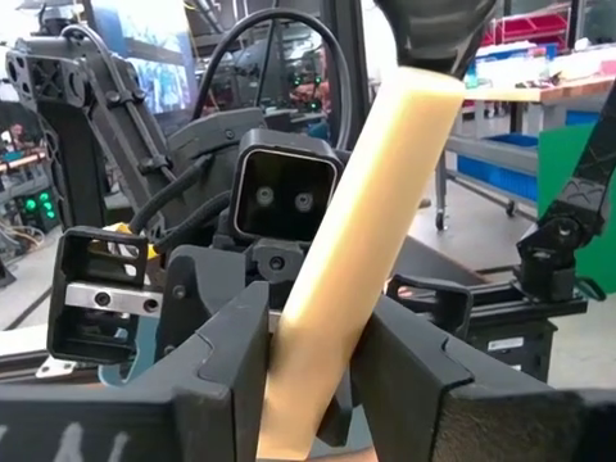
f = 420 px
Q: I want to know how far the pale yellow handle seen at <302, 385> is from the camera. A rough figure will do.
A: 9 centimetres.
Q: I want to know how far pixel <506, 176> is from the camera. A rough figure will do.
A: 243 centimetres.
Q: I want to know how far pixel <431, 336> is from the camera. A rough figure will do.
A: 8 centimetres.
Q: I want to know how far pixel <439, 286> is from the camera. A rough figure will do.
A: 20 centimetres.
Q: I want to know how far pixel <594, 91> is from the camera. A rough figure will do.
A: 189 centimetres.
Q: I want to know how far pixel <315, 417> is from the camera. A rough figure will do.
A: 10 centimetres.
